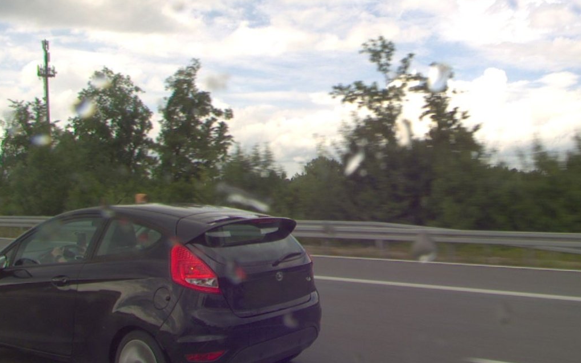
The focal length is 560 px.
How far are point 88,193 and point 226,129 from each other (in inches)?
514

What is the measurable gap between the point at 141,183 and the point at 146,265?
32636 millimetres

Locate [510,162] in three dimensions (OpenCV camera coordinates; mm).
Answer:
(8185, -674, 20038)

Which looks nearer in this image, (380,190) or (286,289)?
(286,289)

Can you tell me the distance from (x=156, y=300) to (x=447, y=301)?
17.8ft

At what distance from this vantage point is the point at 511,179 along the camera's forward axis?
1957 cm

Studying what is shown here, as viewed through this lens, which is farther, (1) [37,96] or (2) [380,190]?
(1) [37,96]

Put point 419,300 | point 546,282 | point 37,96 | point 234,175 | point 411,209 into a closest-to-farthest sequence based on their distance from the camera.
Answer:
point 419,300 → point 546,282 → point 411,209 → point 234,175 → point 37,96

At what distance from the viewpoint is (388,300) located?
833 cm

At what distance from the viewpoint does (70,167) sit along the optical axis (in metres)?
36.2

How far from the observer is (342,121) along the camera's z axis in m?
21.6

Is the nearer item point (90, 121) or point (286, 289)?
point (286, 289)

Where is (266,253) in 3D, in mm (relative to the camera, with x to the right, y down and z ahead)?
(-141, 432, 3510)

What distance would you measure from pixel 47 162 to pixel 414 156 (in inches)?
958

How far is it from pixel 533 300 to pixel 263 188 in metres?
18.7

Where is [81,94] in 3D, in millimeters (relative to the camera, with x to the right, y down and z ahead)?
(-18228, -7312, 51958)

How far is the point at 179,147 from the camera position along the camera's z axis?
43.0 m

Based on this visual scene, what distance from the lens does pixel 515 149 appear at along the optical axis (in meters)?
19.1

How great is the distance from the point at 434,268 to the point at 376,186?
1010 centimetres

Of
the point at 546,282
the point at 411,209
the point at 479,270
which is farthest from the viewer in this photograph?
the point at 411,209

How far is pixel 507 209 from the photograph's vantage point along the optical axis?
19.2 metres

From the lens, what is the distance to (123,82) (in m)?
54.7

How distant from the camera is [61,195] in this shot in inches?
1415
